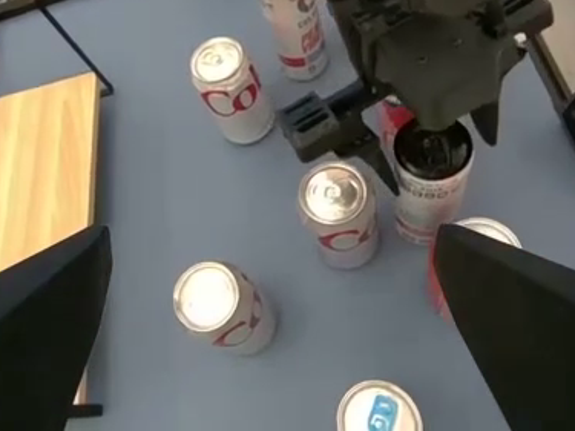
If each object's y is its pixel distance from the top edge of the image, which is nearer zero, the silver can near [336, 194] or the silver-topped can near [377, 408]? the silver can
Using screen coordinates where y increases downward, is the dy needed to move a cursor from the silver can near [336, 194] to the silver-topped can near [377, 408] negative or positive? positive
